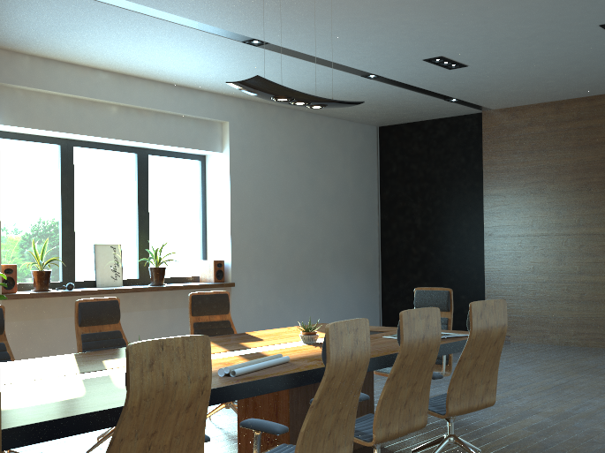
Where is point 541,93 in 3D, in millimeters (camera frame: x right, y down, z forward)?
(3453, -1922, 11265)

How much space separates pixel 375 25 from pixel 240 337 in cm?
360

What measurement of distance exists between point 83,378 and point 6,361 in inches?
57.5

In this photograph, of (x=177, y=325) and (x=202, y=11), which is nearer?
(x=202, y=11)

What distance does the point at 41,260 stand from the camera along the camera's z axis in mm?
9099

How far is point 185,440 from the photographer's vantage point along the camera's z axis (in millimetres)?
3121

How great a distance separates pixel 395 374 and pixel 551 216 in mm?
8371

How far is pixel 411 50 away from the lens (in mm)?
8847

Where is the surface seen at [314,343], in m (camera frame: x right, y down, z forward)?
(0.09, 0.84, 5.62)

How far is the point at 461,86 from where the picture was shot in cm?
1074

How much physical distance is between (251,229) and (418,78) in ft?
10.7

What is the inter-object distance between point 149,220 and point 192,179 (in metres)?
0.99

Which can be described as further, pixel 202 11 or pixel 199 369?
pixel 202 11

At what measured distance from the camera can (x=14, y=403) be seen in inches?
135

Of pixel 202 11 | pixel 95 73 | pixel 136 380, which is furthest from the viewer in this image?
pixel 95 73

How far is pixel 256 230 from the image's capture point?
1160cm

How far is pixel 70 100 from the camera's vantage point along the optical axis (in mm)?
9428

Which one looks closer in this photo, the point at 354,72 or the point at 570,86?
the point at 354,72

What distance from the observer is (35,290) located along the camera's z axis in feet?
29.5

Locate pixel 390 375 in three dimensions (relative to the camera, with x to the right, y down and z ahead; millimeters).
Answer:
(477, 806, 4194)

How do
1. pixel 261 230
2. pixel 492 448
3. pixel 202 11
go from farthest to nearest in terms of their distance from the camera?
pixel 261 230, pixel 202 11, pixel 492 448

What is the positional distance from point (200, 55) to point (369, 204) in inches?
221

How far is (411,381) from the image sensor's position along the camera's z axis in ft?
14.4
